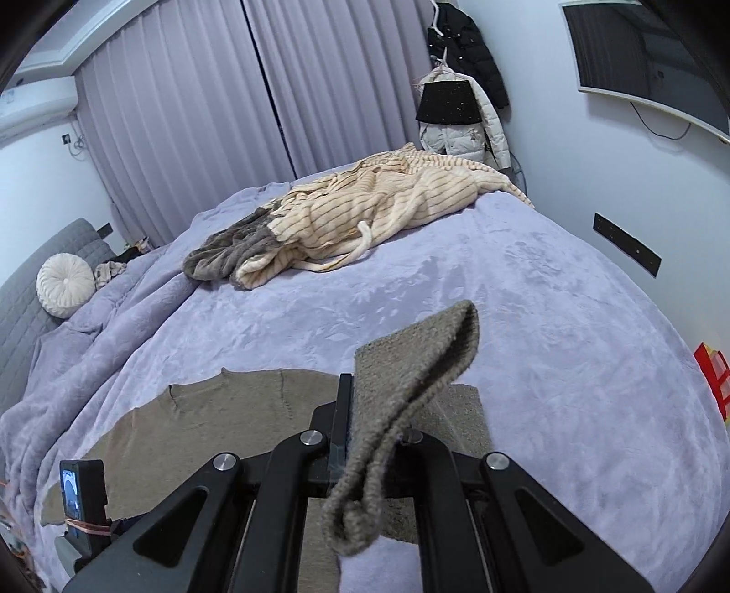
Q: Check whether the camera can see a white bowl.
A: no
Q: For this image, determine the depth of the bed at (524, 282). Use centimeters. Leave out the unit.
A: 35
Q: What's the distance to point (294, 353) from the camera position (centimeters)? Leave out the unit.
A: 40
